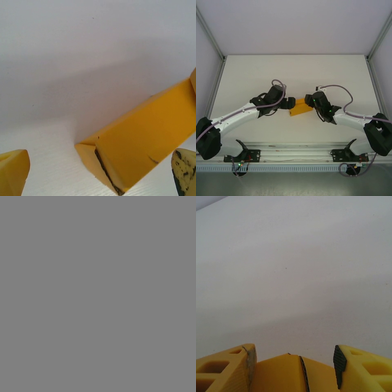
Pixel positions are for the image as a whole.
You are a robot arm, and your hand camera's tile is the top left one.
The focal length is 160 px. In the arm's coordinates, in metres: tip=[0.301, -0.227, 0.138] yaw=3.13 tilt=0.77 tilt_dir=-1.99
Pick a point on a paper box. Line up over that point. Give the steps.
Paper box: pixel (148, 137)
Going straight down, the gripper lands at: (66, 145)
Error right in the picture: about 0.042 m
Error up in the picture: about 0.011 m
Picture right, in the arm's axes = (cos(yaw), sin(yaw)) = (cos(3.13), sin(3.13)) = (-1.000, 0.012)
Picture up, in the arm's axes = (-sin(yaw), cos(yaw)) = (-0.012, -1.000)
Move = error right * picture right + error up * picture up = 0.042 * (-1.000, 0.012) + 0.011 * (-0.012, -1.000) = (-0.042, -0.010) m
New position = tip + move = (0.301, -0.227) + (-0.042, -0.010) = (0.259, -0.237) m
Length of the move = sqrt((-0.042)^2 + (-0.010)^2) = 0.043 m
Lined up before moving (within 0.02 m)? 0.043 >= 0.02, so no
